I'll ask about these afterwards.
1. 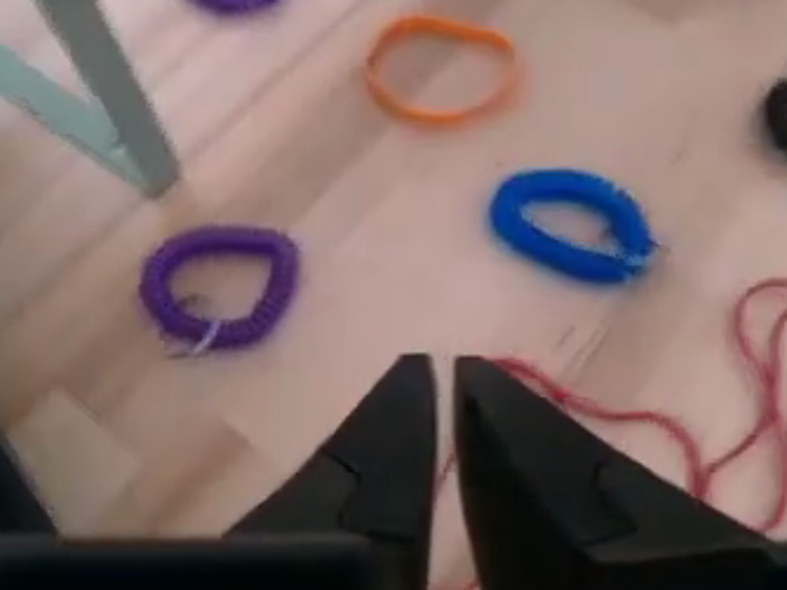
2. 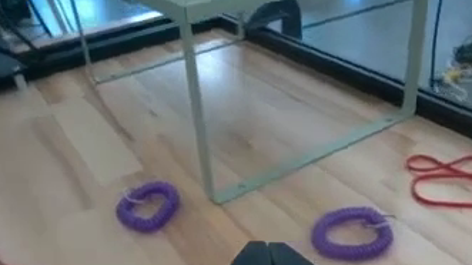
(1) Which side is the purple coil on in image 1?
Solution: Left
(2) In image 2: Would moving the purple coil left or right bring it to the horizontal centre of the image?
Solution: Left
